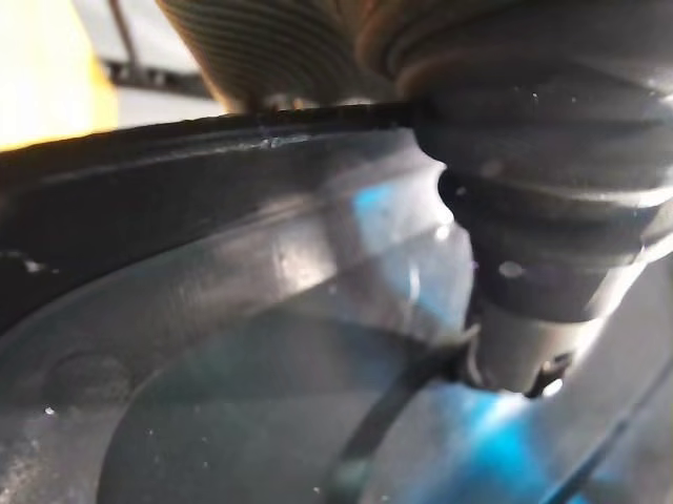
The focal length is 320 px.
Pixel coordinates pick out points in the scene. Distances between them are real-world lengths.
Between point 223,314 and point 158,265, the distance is 1 inch.
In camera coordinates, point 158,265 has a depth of 4 inches.
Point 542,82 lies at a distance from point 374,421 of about 4 inches.
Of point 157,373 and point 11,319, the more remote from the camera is point 157,373.
